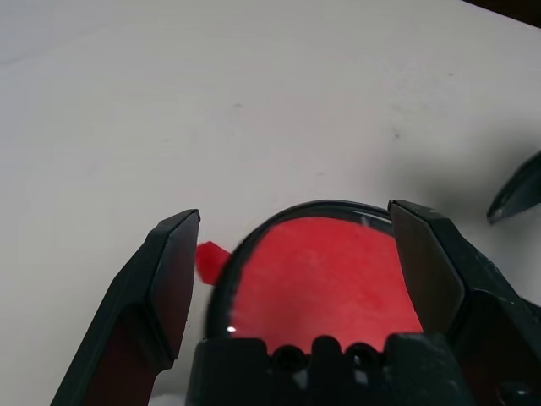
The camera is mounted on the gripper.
Depth-wise, which is further back, point (312,317) or point (444,265)? Answer in a sentence.
Point (312,317) is the farther one.
Estimate how far from the lens point (469,235) is. Use inches. Answer in a sentence.
That's 11.6 inches.
How far off is point (496,348) from point (385,257)? Use inches. Tell me briefly.
Best guess: 6.8 inches.
Compared with point (336,304), is point (496,348) farther from the camera? Yes or no?
No
At what distance from the camera does point (364,222) appear? Use inches. Answer in a sentence.
The camera is 10.1 inches from point (364,222).
